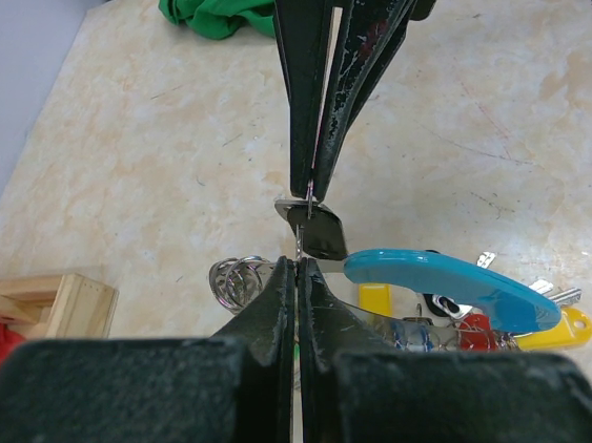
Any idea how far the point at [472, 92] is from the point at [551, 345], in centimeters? That's roughly 20.6 cm.
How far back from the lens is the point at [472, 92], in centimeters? Somewhere near 33.8 cm.
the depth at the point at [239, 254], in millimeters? It's roughly 360 mm from the lens.
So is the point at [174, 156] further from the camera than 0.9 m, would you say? no
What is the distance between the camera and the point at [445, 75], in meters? Roughly 0.356 m.
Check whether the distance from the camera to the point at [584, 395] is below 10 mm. no
